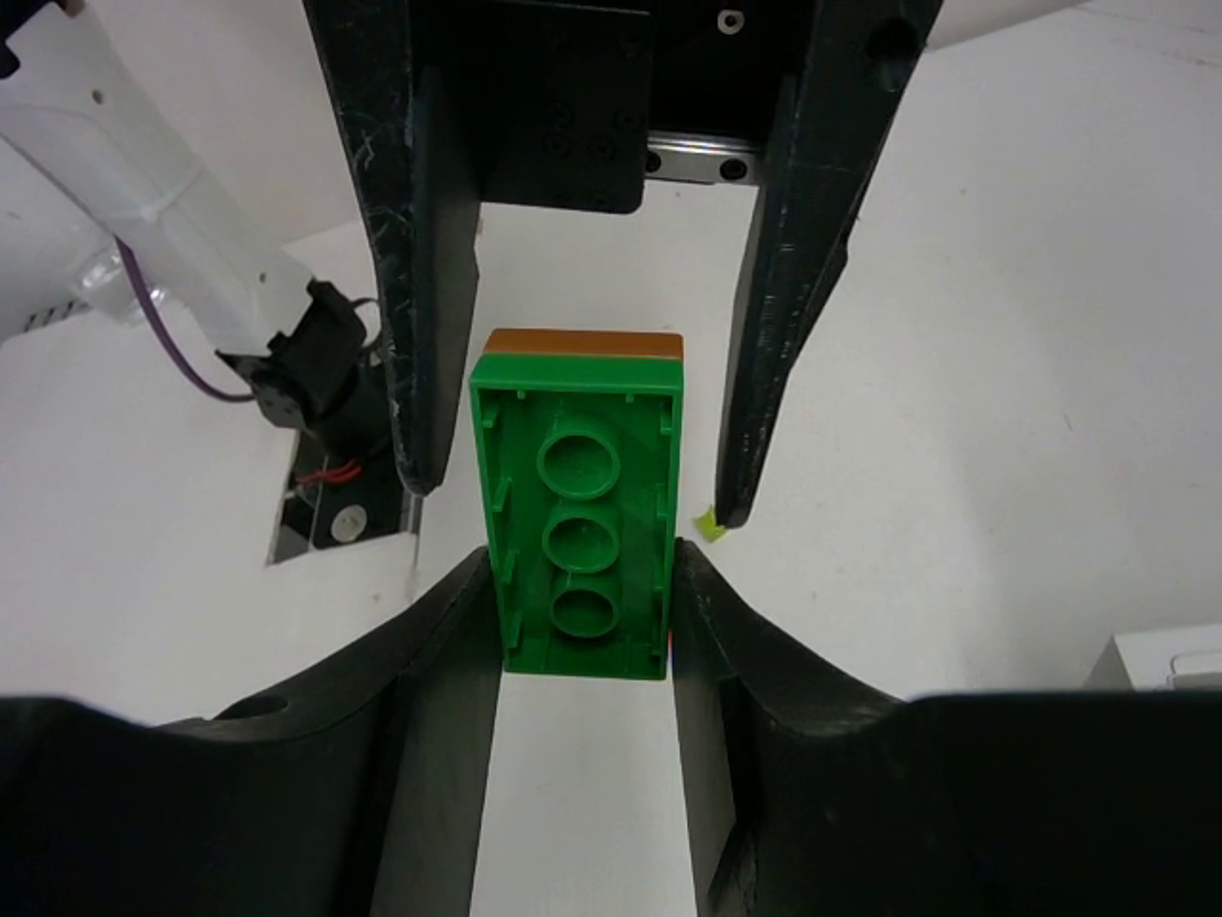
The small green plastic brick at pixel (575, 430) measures 3 centimetres across.
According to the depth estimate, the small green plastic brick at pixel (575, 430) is 11 centimetres from the camera.
